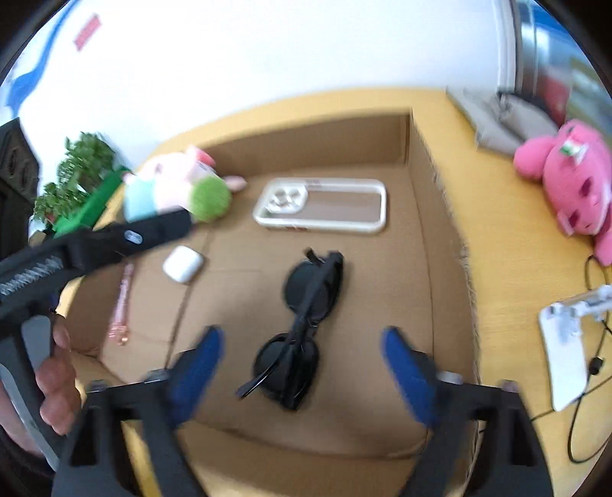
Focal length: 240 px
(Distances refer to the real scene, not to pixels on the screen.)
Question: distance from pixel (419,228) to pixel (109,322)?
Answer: approx. 0.448 m

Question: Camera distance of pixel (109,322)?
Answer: approx. 0.269 m

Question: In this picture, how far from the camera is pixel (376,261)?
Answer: approx. 0.220 m

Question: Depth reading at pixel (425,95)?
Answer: approx. 0.457 m

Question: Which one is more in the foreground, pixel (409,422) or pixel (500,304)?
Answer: pixel (409,422)

